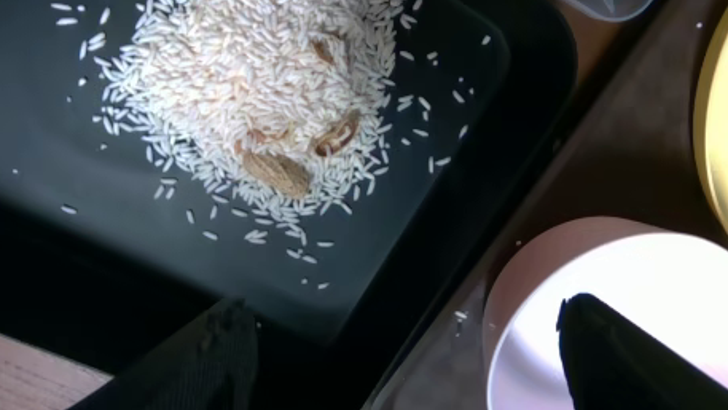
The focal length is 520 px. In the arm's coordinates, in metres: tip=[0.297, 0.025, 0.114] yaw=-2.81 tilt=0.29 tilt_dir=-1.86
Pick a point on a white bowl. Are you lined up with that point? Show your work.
White bowl: at (666, 276)
Going straight down, the gripper lands at: (352, 157)
Gap right in the picture ~ 0.136 m
Gap up in the picture ~ -0.054 m
Picture right, in the arm's axes = (cos(yaw), sin(yaw)) = (cos(-2.81), sin(-2.81)) = (-0.946, -0.326)
Picture up, in the arm's axes = (-sin(yaw), cos(yaw)) = (0.326, -0.946)
Move = gap right * picture right + gap up * picture up = 0.136 * (-0.946, -0.326) + (-0.054) * (0.326, -0.946) = (-0.146, 0.007) m
Target = tip + move = (0.297, 0.025) + (-0.146, 0.007) = (0.151, 0.032) m
Distance to move = sqrt((-0.146)**2 + 0.007**2) = 0.146 m
Lined up (within 0.02 m)? 0.146 >= 0.02, so no
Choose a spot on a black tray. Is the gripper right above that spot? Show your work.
Black tray: at (90, 292)
Going straight down, the gripper lands at: (352, 157)
Gap right in the picture ~ -0.104 m
Gap up in the picture ~ -0.050 m
Picture right, in the arm's axes = (cos(yaw), sin(yaw)) = (cos(-2.81), sin(-2.81)) = (-0.946, -0.326)
Picture up, in the arm's axes = (-sin(yaw), cos(yaw)) = (0.326, -0.946)
Move = gap right * picture right + gap up * picture up = -0.104 * (-0.946, -0.326) + (-0.050) * (0.326, -0.946) = (0.082, 0.081) m
Target = tip + move = (0.297, 0.025) + (0.082, 0.081) = (0.379, 0.106) m
Distance to move = sqrt(0.082**2 + 0.081**2) = 0.115 m
Lined up (within 0.02 m)? 0.115 >= 0.02, so no
